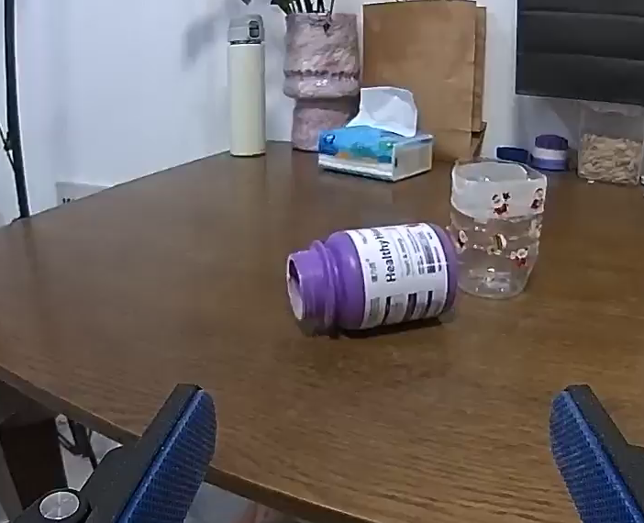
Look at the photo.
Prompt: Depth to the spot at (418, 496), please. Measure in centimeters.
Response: About 22.2 cm.

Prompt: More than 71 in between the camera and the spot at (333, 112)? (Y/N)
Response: N.

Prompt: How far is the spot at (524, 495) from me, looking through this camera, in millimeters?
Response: About 216 mm.

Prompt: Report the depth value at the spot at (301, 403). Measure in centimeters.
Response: About 29.0 cm.

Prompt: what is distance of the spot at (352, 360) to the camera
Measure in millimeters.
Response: About 330 mm.

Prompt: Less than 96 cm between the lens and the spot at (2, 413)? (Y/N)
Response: Y.

